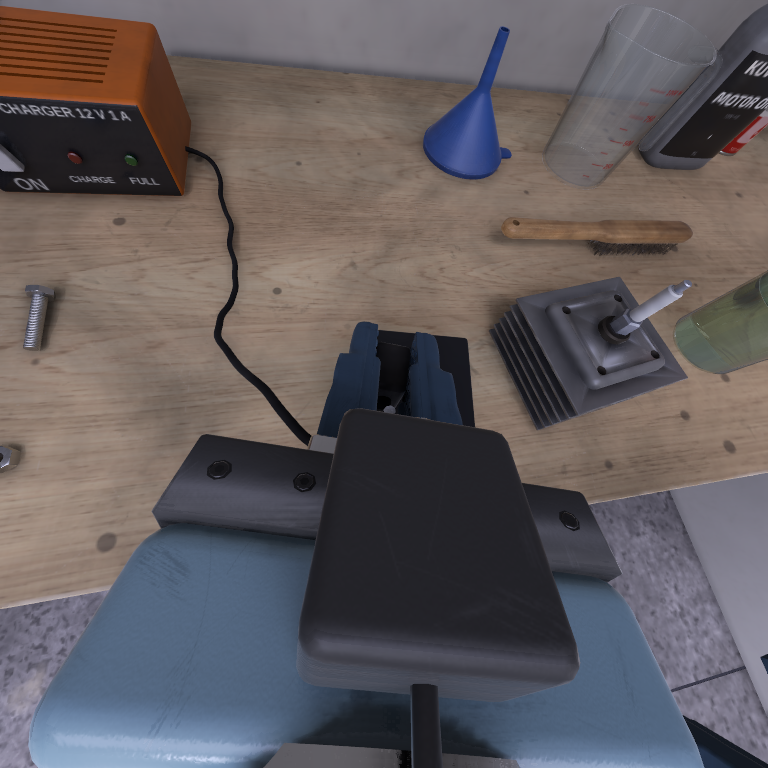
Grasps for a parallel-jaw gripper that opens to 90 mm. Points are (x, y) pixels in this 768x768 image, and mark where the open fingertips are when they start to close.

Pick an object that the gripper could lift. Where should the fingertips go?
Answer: [[19, 320], [60, 321]]

